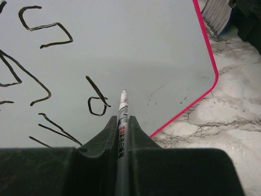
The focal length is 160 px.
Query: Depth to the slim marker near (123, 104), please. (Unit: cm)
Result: 16.1 centimeters
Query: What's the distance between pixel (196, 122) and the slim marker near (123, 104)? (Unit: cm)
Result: 17.7 centimeters
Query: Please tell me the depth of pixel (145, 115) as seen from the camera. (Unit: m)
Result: 0.253 meters
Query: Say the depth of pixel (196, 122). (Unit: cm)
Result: 28.2 centimeters
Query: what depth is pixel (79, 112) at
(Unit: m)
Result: 0.213 meters
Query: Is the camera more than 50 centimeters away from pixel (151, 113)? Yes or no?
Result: no
